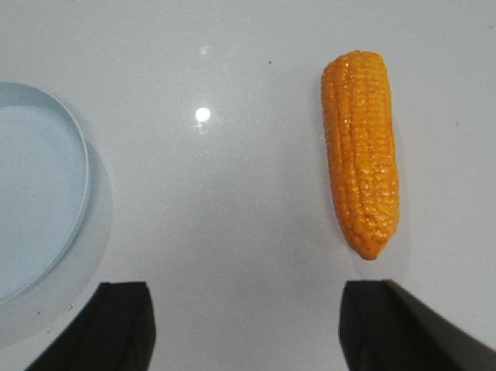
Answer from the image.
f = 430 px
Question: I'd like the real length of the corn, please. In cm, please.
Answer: 13.2 cm

